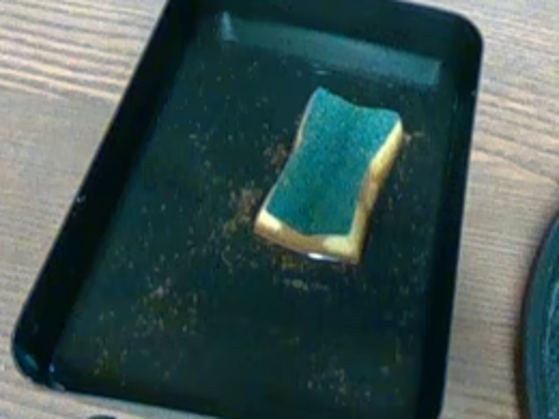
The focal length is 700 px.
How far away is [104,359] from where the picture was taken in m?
0.349

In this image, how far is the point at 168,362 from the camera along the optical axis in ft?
1.143

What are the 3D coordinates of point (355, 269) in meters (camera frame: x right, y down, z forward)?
(0.042, 0.032, 0.372)

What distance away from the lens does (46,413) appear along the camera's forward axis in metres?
0.340

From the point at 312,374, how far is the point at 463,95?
19.9 centimetres

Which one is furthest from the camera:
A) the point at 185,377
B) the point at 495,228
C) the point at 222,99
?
the point at 222,99

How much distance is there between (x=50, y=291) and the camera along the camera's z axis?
34.6 centimetres

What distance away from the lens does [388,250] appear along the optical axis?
0.378 metres

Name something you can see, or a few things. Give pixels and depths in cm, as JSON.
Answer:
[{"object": "rectangular black tray", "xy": [177, 316], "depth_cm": 35.9}]

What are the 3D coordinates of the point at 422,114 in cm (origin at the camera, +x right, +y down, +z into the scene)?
(8.9, -5.9, 42.5)

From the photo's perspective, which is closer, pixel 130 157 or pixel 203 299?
pixel 203 299

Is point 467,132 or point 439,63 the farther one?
point 439,63

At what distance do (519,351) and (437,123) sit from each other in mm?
149

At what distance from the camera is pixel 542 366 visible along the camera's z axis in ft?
1.112

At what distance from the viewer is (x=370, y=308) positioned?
1.186 ft

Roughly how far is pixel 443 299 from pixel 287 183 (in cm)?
10.1

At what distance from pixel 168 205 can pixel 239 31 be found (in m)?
0.131

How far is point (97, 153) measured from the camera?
0.371 metres
